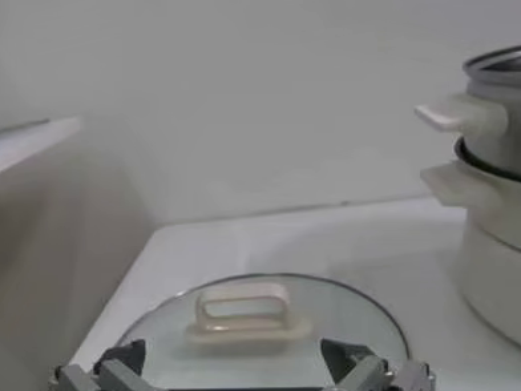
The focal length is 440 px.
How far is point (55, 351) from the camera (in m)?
0.907
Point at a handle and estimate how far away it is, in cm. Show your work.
Location: (468, 116)
Edges: (416, 114), (507, 114)
Size in pixels = 507 - 416 = 91 px
True size ≈ 6.9 cm
Depth = focal length × true size / size in pixels = 440 × 6.9 / 91 = 33.4 cm
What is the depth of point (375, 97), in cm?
63.4
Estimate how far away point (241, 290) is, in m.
0.387
